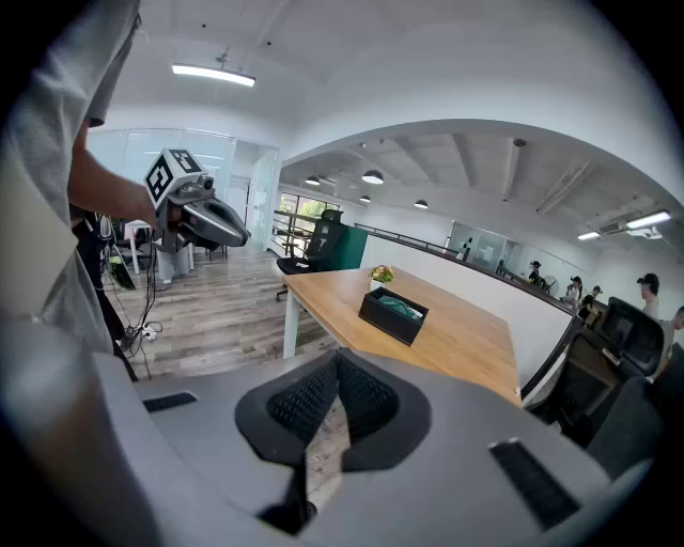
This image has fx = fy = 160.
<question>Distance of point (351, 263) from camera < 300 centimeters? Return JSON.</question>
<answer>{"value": true}</answer>
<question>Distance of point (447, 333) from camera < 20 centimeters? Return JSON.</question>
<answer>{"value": false}</answer>
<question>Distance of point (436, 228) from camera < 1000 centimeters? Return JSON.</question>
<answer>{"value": true}</answer>
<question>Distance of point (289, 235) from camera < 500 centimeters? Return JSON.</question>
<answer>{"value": true}</answer>
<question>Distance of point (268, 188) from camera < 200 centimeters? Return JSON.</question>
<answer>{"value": false}</answer>
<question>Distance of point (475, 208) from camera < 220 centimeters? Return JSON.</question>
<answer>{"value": false}</answer>
